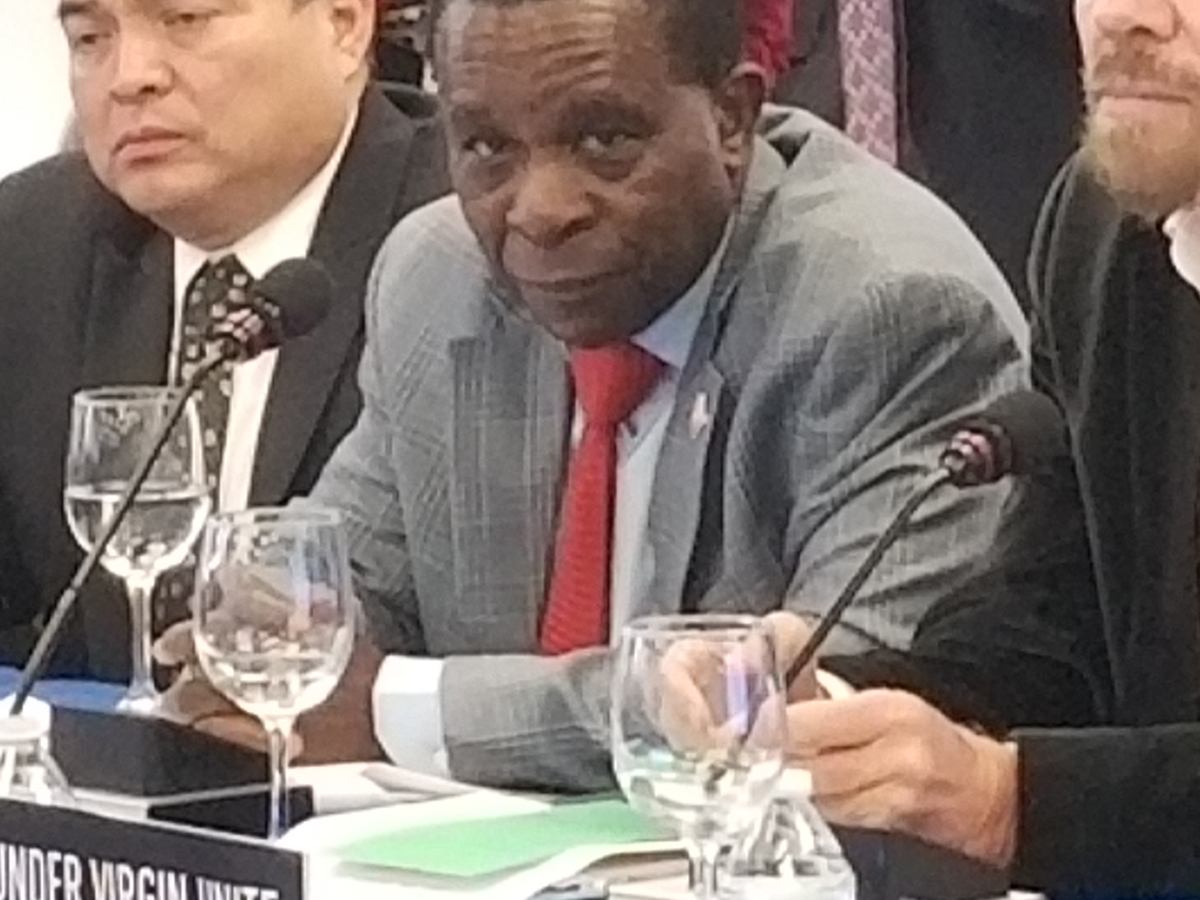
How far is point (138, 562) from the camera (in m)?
0.71
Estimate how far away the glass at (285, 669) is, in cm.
67.5
